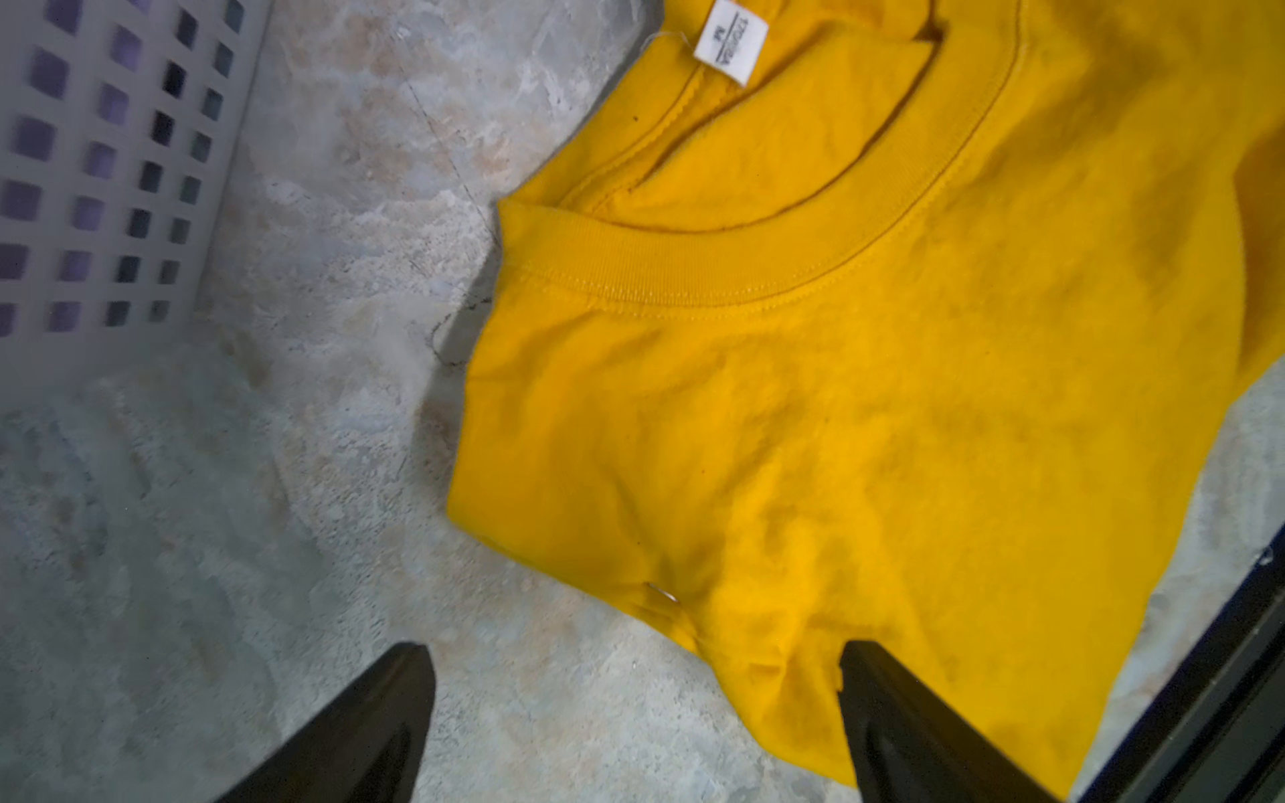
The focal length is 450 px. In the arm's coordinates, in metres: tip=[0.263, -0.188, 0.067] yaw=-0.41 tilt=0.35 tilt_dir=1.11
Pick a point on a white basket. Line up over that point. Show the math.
White basket: at (122, 76)
Spot straight below the gripper: (634, 560)
Offset right in the image ≈ -0.106 m
Offset up in the image ≈ 0.113 m
Image right, in the arm's axes = (cos(yaw), sin(yaw)) = (cos(-0.41), sin(-0.41)) = (0.917, -0.399)
Image up, in the arm's axes = (-sin(yaw), cos(yaw)) = (0.399, 0.917)
Move = offset right × image right + offset up × image up = -0.106 × (0.917, -0.399) + 0.113 × (0.399, 0.917) = (-0.052, 0.146) m
New position = tip + move = (0.263, -0.188) + (-0.052, 0.146) = (0.211, -0.042) m
Length of the move = √((-0.052)² + 0.146²) = 0.155 m
Lined up before the move (within 0.02 m)? 0.155 ≥ 0.02, so no
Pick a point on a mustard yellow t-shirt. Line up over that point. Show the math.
Mustard yellow t-shirt: at (885, 324)
Spot straight below the gripper: (634, 560)
Offset right in the image ≈ 0.078 m
Offset up in the image ≈ 0.067 m
Image right, in the arm's axes = (cos(yaw), sin(yaw)) = (cos(-0.41), sin(-0.41)) = (0.917, -0.399)
Image up, in the arm's axes = (-sin(yaw), cos(yaw)) = (0.399, 0.917)
Move = offset right × image right + offset up × image up = 0.078 × (0.917, -0.399) + 0.067 × (0.399, 0.917) = (0.098, 0.030) m
New position = tip + move = (0.263, -0.188) + (0.098, 0.030) = (0.361, -0.158) m
Length of the move = √(0.098² + 0.030²) = 0.102 m
Lined up before the move (within 0.02 m)? 0.102 ≥ 0.02, so no
